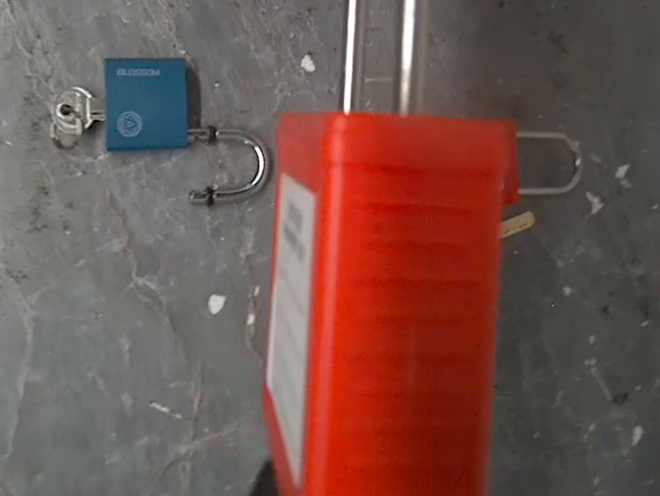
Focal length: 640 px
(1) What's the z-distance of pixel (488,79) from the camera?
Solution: 32.7 centimetres
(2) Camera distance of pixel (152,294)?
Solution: 29.0 centimetres
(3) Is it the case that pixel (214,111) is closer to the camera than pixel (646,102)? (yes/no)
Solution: yes
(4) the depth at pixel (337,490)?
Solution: 7.0 centimetres
